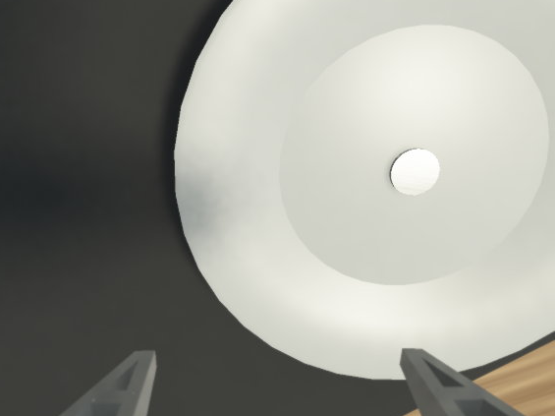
How far above or below the gripper's pointing line is the plate at pixel [332, 139] in the wrist camera image? Give it in cm. Tell me briefly.
I'd say 3.0 centimeters up.

Looking at this wrist-camera photo, should the end effector go up or down to be pointed right at the coin at pixel [415, 171]? Tell me briefly.
Needs to go up.

side-to-side offset of the plate at pixel [332, 139] from fingertips
Give it in cm. Tell me briefly.
3.6 centimeters to the right, more or less.

how far do the fingers have to go forward to get to the coin at pixel [415, 171]
Give it in cm. Tell me briefly.
Approx. 10.7 centimeters.

What translation, sideways and vertical only, points the jaws at the point at [45, 361]? Give it in cm. Tell me briefly.
Translate 12.5 centimeters to the left and 10.4 centimeters down.

What's the range from the camera to the plate at pixel [332, 139]? Give it in cm. Tell me briefly.
19.2 centimeters, roughly.

left or right for the coin at pixel [415, 171]
Tell me briefly.
Right.

